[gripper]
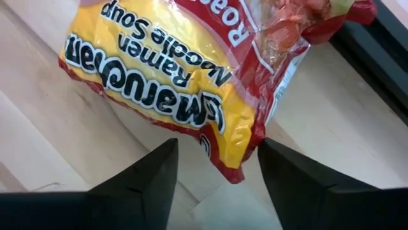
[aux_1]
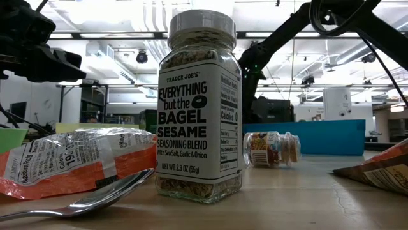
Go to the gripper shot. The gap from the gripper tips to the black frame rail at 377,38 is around 93 mm.
